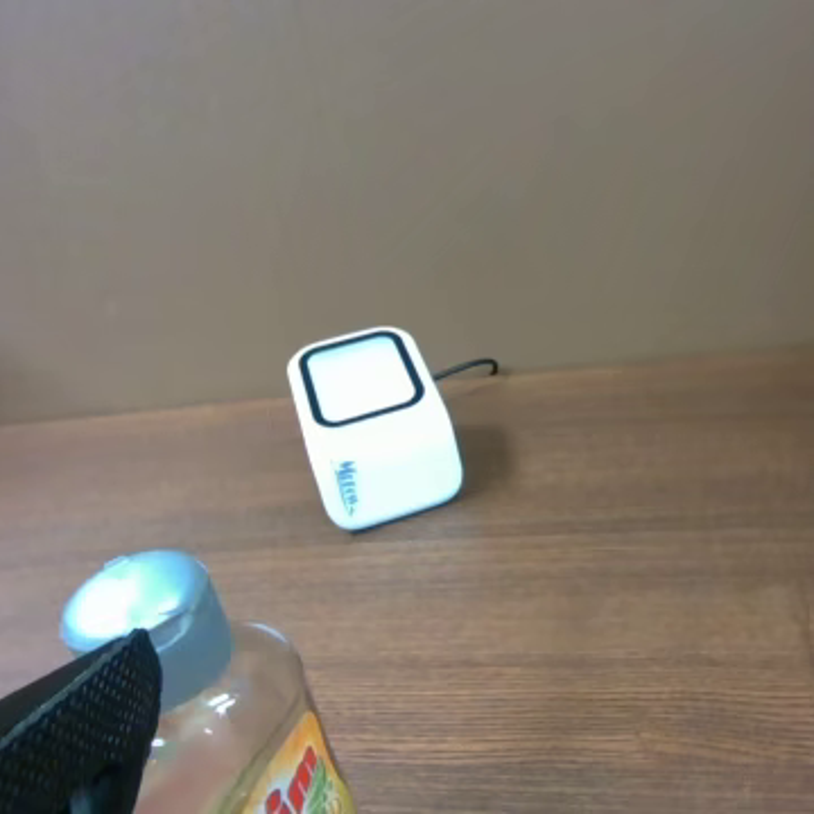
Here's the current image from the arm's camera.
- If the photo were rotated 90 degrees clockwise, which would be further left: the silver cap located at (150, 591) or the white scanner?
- the silver cap
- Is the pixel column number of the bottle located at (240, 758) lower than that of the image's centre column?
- yes
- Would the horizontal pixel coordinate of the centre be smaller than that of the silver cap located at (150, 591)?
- no
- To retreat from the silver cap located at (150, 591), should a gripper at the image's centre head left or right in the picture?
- right
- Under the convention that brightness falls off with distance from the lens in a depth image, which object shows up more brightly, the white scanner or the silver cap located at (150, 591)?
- the silver cap
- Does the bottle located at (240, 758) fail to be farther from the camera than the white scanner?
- yes
